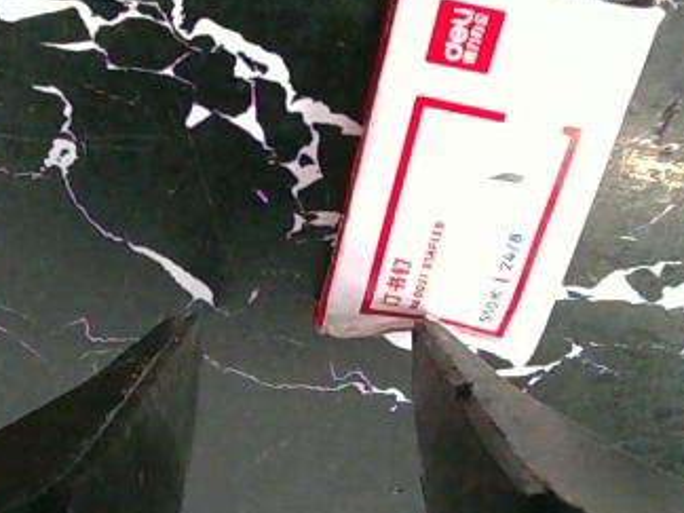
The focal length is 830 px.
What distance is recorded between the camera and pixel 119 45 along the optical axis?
0.440ft

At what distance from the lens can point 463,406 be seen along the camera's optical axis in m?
0.104

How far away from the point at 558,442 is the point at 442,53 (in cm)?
6.1

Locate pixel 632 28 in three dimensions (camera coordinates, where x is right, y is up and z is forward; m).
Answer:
(0.043, 0.034, 0.122)

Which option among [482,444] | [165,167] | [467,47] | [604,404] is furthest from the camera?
[604,404]

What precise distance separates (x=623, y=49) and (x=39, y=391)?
129 mm

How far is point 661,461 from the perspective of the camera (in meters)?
0.177

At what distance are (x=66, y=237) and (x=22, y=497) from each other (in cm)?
8.9

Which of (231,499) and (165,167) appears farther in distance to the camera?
(231,499)

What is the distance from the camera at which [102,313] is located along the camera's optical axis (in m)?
0.160

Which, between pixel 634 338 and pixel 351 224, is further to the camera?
pixel 634 338

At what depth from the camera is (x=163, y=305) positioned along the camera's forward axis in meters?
0.159

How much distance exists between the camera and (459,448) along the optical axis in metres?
0.107

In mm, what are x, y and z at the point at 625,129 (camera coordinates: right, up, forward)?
(48, 22, 142)

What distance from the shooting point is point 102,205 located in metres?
0.148

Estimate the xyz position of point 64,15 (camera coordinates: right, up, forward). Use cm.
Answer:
(-4.6, 3.9, 13.2)

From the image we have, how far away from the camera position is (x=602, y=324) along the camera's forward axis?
161 millimetres

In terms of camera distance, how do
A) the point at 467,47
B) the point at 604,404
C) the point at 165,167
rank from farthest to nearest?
the point at 604,404, the point at 165,167, the point at 467,47

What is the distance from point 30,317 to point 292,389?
54 mm

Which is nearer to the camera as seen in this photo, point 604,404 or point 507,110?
point 507,110

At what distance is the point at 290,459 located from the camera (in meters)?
0.177
